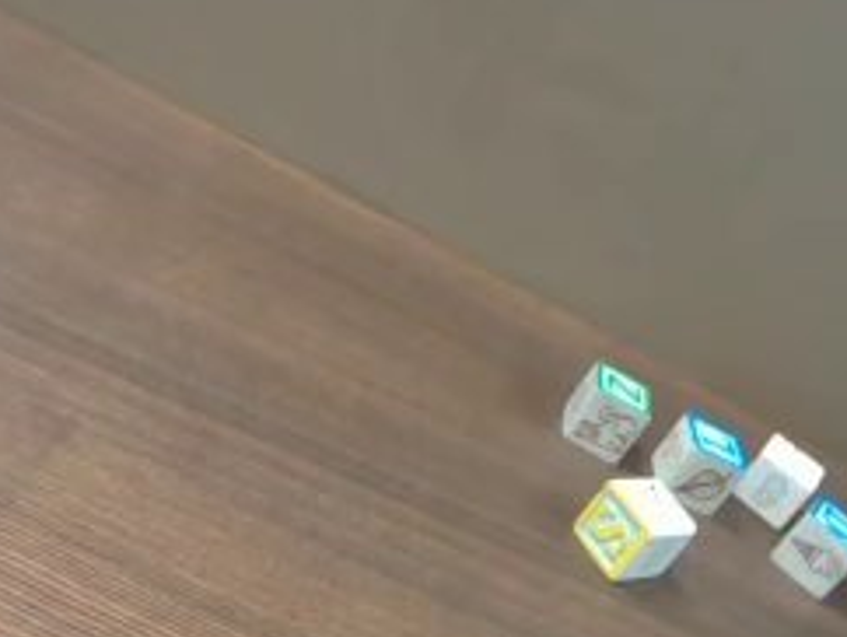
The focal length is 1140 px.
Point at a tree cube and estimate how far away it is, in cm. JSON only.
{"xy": [635, 530], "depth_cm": 44.1}
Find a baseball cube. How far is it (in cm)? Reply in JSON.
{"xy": [824, 547], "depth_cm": 51.4}
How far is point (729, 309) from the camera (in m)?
0.635
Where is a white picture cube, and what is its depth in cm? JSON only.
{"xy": [698, 460], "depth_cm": 51.5}
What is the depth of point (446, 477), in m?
0.448
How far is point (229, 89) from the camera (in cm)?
60.3
